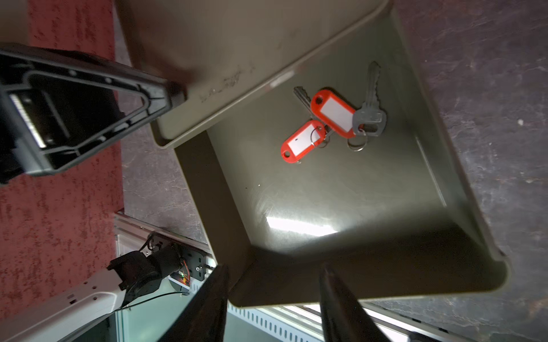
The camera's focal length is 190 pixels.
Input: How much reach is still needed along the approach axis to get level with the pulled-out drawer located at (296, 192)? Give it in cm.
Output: About 10.4 cm.
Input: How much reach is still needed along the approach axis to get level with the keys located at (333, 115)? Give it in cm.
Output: About 10.7 cm.
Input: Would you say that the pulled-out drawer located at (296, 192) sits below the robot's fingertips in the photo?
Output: No.
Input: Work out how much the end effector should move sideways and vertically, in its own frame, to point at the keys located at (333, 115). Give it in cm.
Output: The sideways and vertical offset from the gripper's axis to the keys located at (333, 115) is 5.4 cm to the right and 5.1 cm up.
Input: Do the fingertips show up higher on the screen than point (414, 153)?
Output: No.
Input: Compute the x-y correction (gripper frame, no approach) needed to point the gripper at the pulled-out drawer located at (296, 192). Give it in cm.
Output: The gripper should go 2.5 cm to the right and 2.2 cm down.
